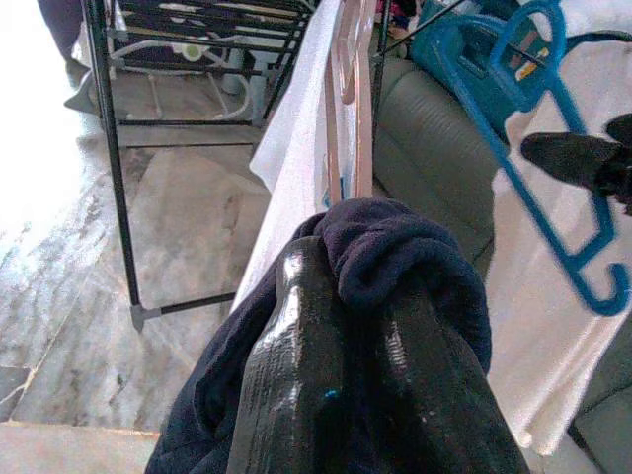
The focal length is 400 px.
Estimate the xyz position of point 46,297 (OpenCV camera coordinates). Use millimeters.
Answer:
(-555, 121, 805)

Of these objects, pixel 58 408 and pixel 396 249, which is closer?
pixel 396 249

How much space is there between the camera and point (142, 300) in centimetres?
85.2

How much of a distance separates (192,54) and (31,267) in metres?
0.77

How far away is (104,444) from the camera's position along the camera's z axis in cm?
65.9

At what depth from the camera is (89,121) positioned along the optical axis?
1.21 meters

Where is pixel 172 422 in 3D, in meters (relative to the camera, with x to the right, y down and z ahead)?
(-0.043, 0.053, 0.115)

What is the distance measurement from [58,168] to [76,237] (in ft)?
0.85

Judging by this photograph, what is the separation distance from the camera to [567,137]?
0.841ft

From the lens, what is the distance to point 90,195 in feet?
3.33

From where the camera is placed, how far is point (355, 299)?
0.07 meters

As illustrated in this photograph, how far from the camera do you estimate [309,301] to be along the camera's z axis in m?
0.07

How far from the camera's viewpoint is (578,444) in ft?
2.96

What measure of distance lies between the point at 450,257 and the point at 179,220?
103.8 centimetres

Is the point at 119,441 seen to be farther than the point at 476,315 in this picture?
Yes

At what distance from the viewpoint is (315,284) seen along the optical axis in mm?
70

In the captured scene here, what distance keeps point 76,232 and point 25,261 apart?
118 mm

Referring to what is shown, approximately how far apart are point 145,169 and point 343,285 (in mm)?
1189

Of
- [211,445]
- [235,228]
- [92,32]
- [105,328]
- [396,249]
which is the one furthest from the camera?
[235,228]

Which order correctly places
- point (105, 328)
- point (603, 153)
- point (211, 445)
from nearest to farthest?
point (211, 445) → point (603, 153) → point (105, 328)

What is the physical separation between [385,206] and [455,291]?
22mm

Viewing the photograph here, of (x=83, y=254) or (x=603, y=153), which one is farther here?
(x=83, y=254)

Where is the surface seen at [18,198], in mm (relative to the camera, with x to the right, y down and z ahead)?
(-724, -94, 950)
